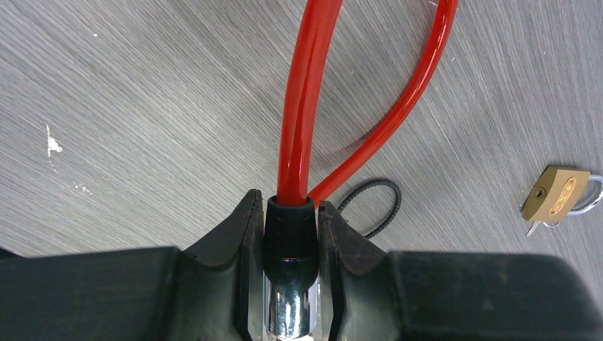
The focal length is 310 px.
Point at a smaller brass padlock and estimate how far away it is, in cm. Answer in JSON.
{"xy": [559, 186], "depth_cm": 32.9}
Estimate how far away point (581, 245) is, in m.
0.427
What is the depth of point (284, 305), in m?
0.121
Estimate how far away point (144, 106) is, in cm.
21.1
